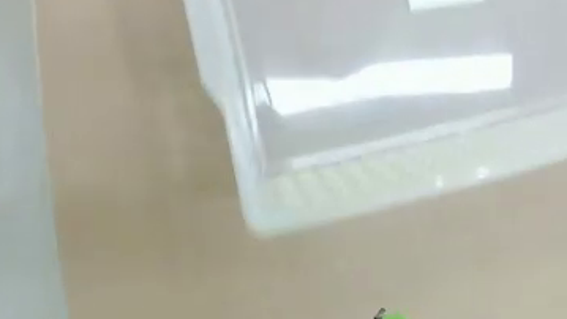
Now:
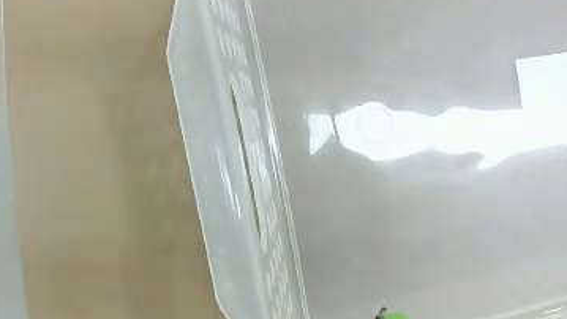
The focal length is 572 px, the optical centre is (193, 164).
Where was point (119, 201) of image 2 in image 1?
[119, 58]
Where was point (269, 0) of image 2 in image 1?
out of view
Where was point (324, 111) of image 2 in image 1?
out of view
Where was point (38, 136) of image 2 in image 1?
[58, 15]
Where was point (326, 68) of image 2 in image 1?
out of view
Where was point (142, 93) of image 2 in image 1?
out of view
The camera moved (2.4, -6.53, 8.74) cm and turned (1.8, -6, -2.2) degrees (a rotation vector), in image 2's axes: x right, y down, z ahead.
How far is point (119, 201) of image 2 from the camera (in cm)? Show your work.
In image 1: (119, 58)
Lens distortion: small
With the camera's turn undone = (119, 58) rotated by (-1.8, 6, 2.2) degrees = (183, 76)
Disparity in y = 76 - 201 = -125 px
Pixels from centre = 76 - 164 = -88 px
Depth = (focal length × move down - pixels from centre × move ahead) / disparity = (572 × (-6.53) - (-88) × 8.74) / (-125) = (-3735.16 - (-769.12)) / (-125) = -2966.04 / (-125) = 23.7 cm
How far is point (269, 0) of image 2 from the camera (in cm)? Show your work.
In image 1: out of view, so can't triangulate
Estimated depth ≈ 21.3 cm
